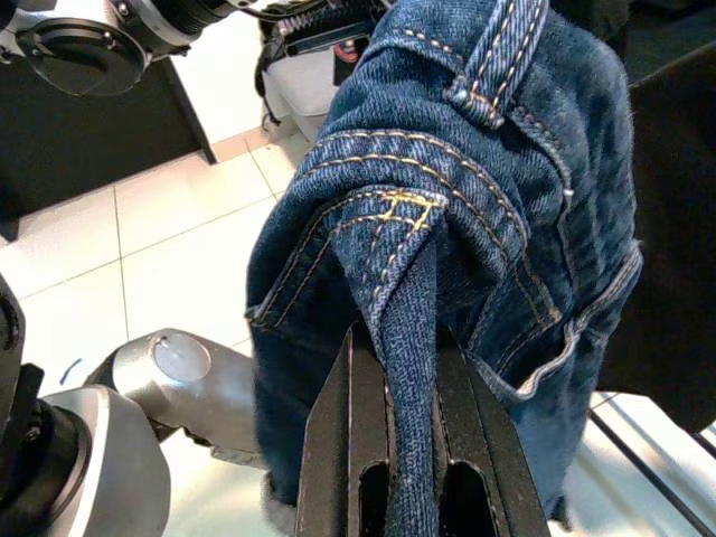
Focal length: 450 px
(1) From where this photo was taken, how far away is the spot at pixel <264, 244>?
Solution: 4.1 in
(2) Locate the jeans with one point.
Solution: <448, 190>
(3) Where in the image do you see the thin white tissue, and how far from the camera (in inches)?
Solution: The camera can't see the thin white tissue from here.
